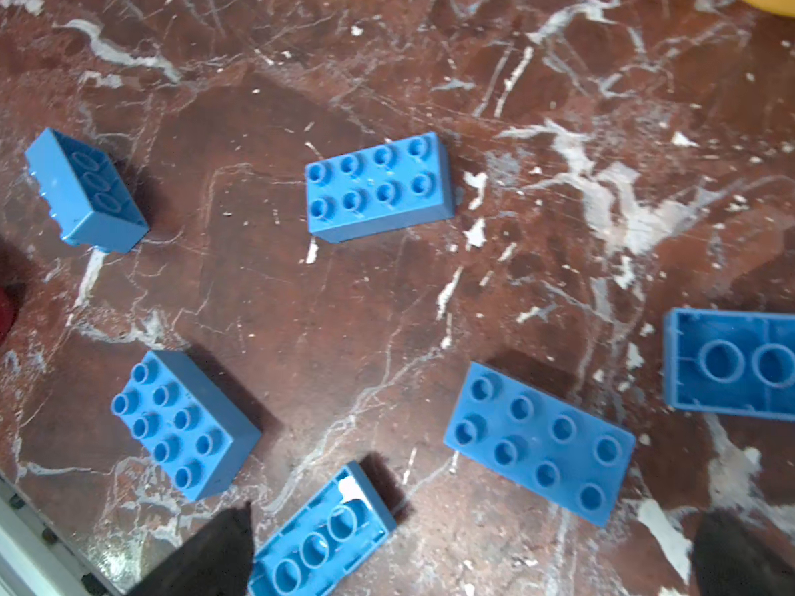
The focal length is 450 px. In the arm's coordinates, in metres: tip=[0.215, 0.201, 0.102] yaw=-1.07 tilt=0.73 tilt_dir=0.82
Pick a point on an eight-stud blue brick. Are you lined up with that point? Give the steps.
Eight-stud blue brick: at (383, 189)
Spot straight below the gripper: (514, 467)
Error right in the image ≈ -0.054 m
Error up in the image ≈ 0.105 m
Image right, in the arm's axes = (cos(yaw), sin(yaw)) = (cos(-1.07), sin(-1.07)) = (0.480, -0.877)
Image up, in the arm's axes = (-sin(yaw), cos(yaw)) = (0.877, 0.480)
Move = error right × image right + error up × image up = -0.054 × (0.480, -0.877) + 0.105 × (0.877, 0.480) = (0.066, 0.098) m
Target = tip + move = (0.215, 0.201) + (0.066, 0.098) = (0.281, 0.299) m
Length of the move = √(0.066² + 0.098²) = 0.118 m
Lined up (within 0.02 m)? 0.118 ≥ 0.02, so no
